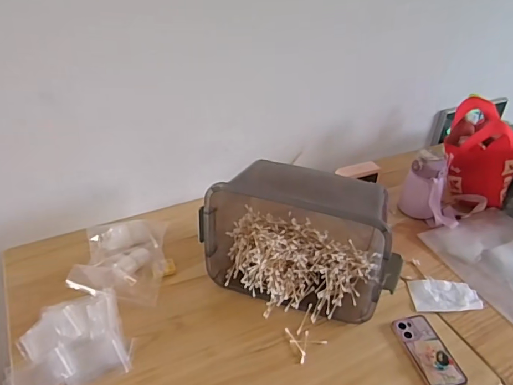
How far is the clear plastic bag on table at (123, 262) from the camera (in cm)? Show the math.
Endpoints: (69, 272), (167, 272)
True size: about 21.9 cm
Apparent size = 167 - 69 = 98 px
Focal length: about 420 px
Depth = focal length * true size / apparent size = 420 * 21.9 / 98 = 93.9 cm
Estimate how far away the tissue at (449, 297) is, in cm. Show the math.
Endpoints: (409, 295), (478, 295)
True size: about 15.4 cm
Apparent size = 478 - 409 = 69 px
Depth = focal length * true size / apparent size = 420 * 15.4 / 69 = 93.7 cm
